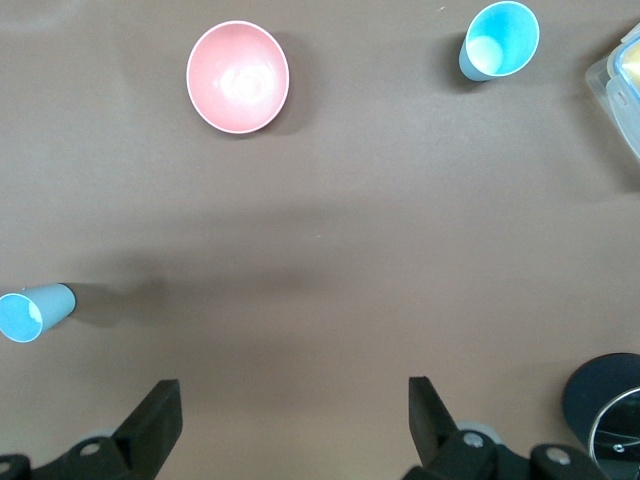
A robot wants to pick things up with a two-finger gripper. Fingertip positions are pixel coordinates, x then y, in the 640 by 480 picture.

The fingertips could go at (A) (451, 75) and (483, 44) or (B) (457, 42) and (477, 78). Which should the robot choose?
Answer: A

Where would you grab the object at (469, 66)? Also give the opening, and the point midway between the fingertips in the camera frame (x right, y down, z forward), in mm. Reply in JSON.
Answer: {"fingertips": [[461, 74], [478, 57]], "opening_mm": 27, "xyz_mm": [177, -210, 460]}

